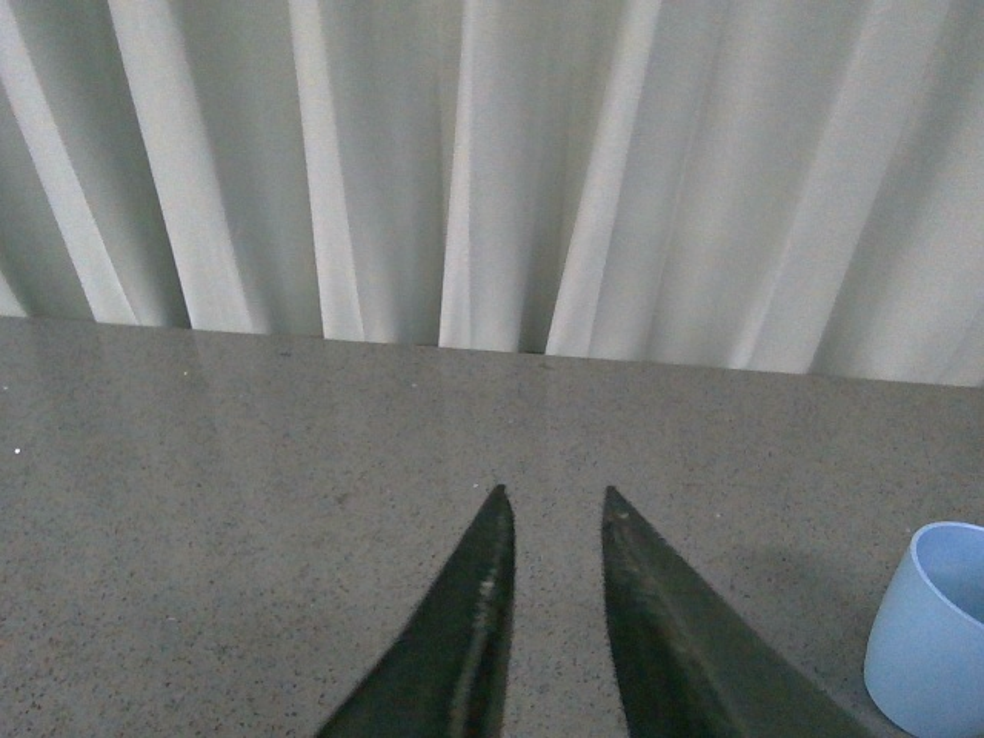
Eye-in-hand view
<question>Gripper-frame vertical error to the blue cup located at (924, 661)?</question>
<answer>Down: 7.8 inches.</answer>
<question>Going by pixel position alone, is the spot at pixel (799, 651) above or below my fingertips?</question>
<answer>Below.</answer>
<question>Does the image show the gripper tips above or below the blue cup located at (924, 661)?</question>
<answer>Above.</answer>
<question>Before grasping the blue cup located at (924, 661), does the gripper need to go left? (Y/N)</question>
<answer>N.</answer>
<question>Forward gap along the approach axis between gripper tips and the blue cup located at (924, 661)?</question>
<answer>Roughly 4.3 inches.</answer>
